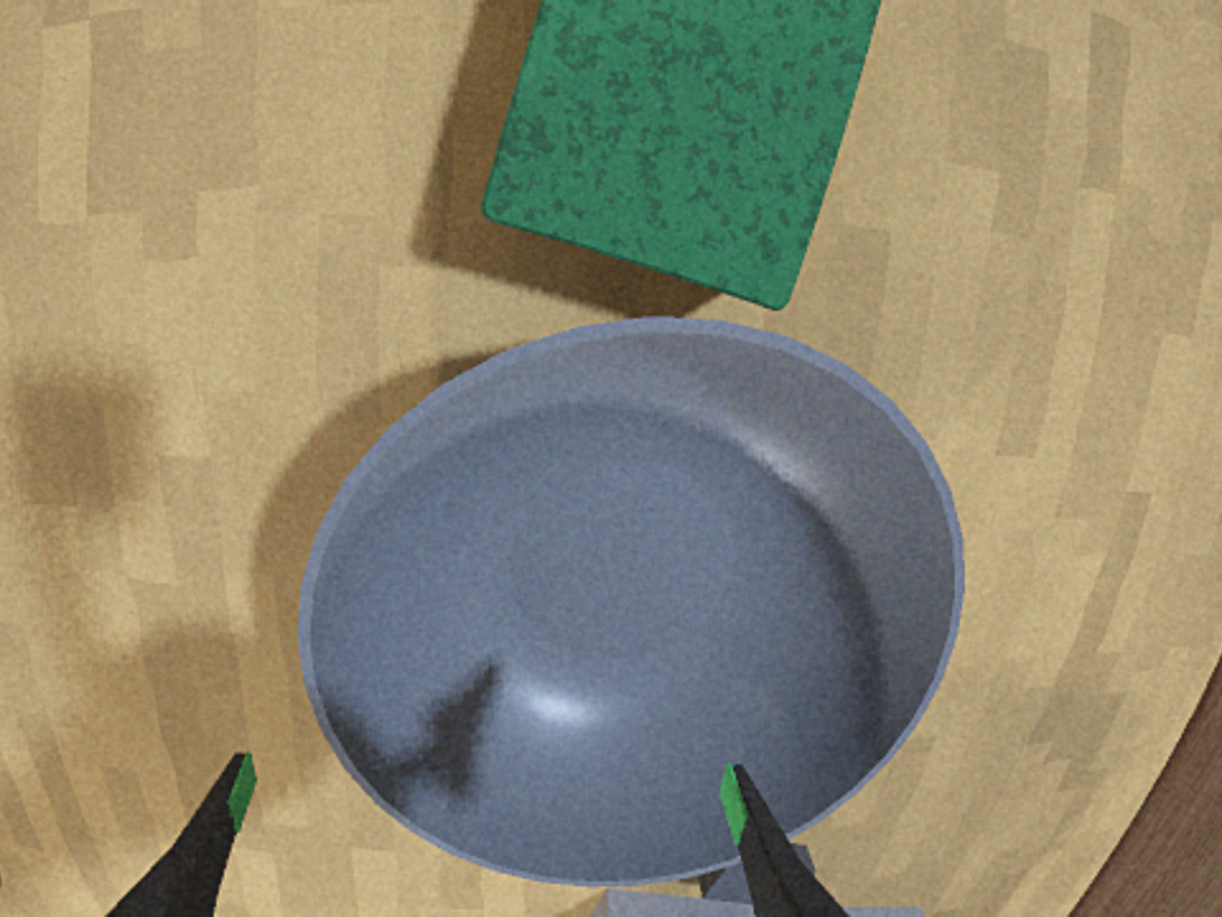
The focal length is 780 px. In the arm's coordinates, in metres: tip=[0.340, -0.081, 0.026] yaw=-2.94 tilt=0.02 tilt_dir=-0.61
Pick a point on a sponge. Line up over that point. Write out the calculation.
Sponge: at (683, 133)
Where the gripper would land: (497, 554)
Error right in the image ≈ 0.036 m
Error up in the image ≈ 0.117 m
Image right, in the arm's axes = (cos(yaw), sin(yaw)) = (cos(-2.94), sin(-2.94)) = (-0.980, -0.200)
Image up, in the arm's axes = (-sin(yaw), cos(yaw)) = (0.200, -0.980)
Move = error right × image right + error up × image up = 0.036 × (-0.980, -0.200) + 0.117 × (0.200, -0.980) = (-0.012, -0.122) m
New position = tip + move = (0.340, -0.081) + (-0.012, -0.122) = (0.328, -0.203) m
Distance to move = √((-0.012)² + (-0.122)²) = 0.123 m
Lined up before the move (within 0.02 m)? 0.123 ≥ 0.02, so no
